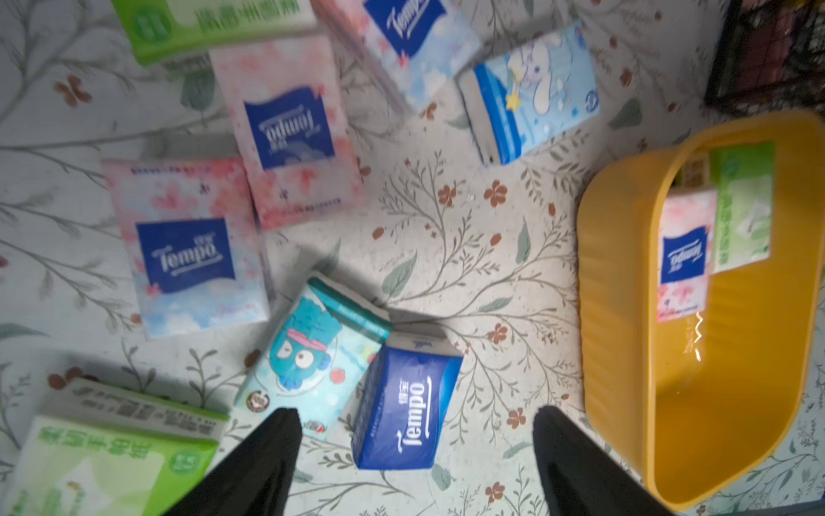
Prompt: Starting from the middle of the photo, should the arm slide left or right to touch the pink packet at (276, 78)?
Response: Left

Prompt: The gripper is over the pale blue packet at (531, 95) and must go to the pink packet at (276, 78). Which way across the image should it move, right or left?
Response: Left

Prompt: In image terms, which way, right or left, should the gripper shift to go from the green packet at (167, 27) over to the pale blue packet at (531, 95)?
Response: Right

